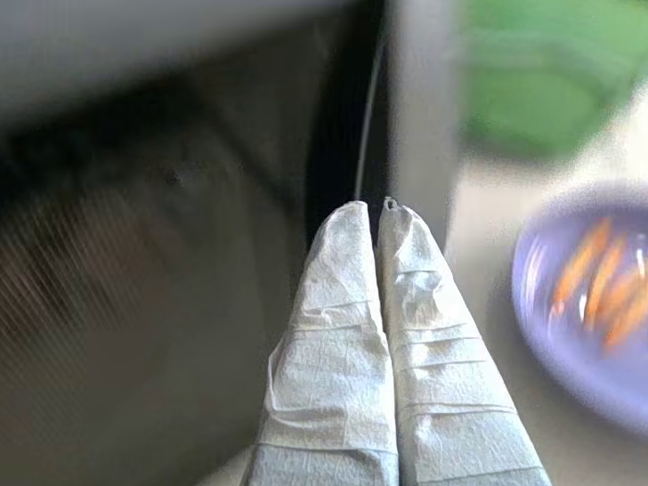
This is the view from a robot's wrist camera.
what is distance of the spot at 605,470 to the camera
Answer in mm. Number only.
318
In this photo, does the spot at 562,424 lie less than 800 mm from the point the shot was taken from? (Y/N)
Y
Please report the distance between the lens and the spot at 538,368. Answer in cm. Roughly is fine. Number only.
35
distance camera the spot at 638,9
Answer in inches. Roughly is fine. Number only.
25
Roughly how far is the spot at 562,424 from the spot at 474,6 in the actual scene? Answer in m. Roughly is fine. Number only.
0.47
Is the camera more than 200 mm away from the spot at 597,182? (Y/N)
Y
